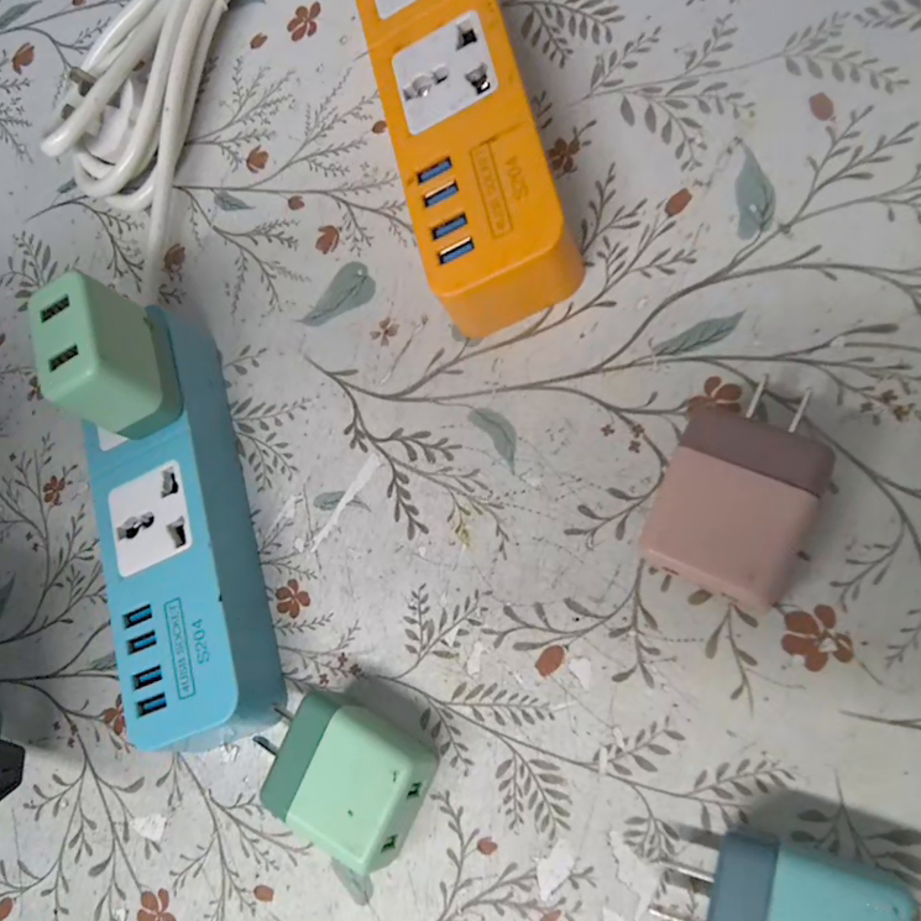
1. If you cropped inward from the left edge of this photo, which would be cut off first, the blue power strip located at [190, 603] or the orange power strip located at [487, 223]?
the blue power strip
2. Imagine looking back at the camera from the far side of the scene. Would the blue power strip located at [190, 603] be on your left or right compared to the orange power strip located at [487, 223]?
right
